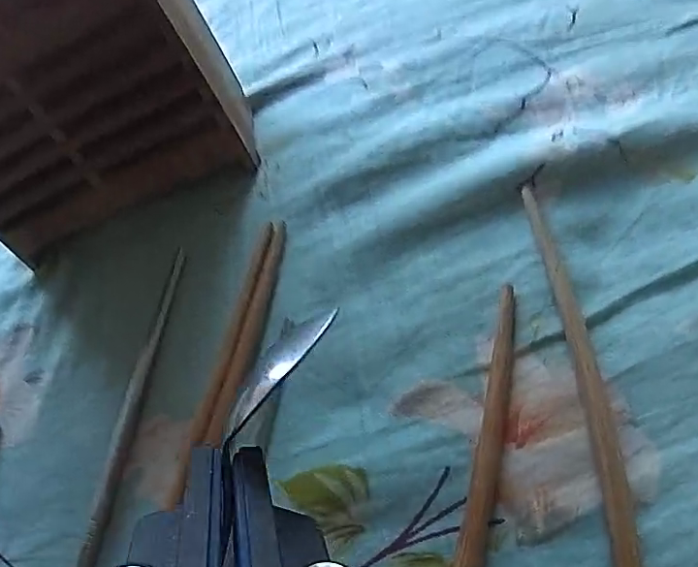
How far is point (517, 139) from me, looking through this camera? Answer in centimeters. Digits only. 22.5
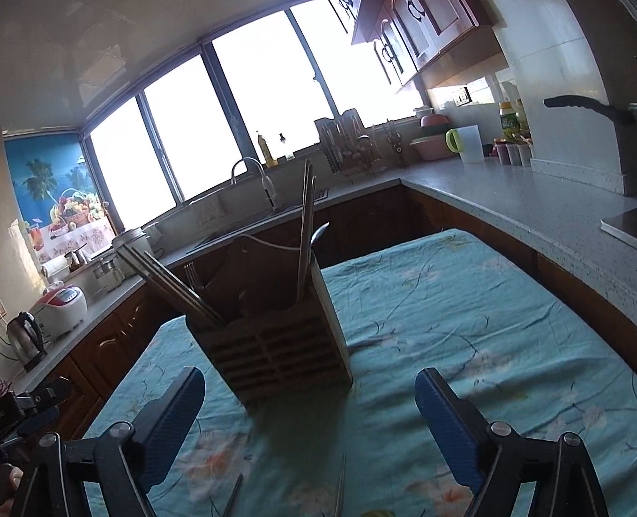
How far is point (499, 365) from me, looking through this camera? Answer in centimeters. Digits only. 23.3
